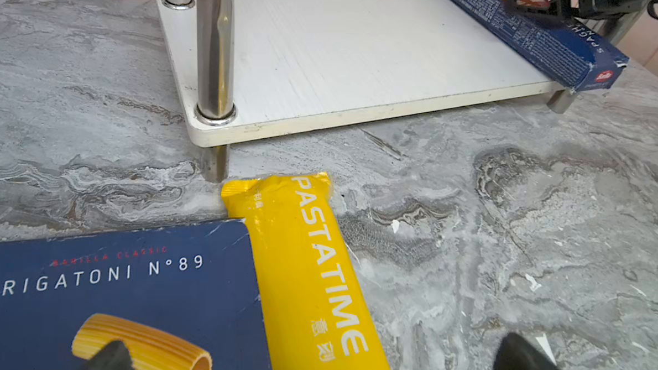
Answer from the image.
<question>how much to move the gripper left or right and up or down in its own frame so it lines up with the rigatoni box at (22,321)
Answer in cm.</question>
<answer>left by 12.4 cm and down by 4.8 cm</answer>
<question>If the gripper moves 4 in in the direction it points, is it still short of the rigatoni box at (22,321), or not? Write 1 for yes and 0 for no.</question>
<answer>0</answer>
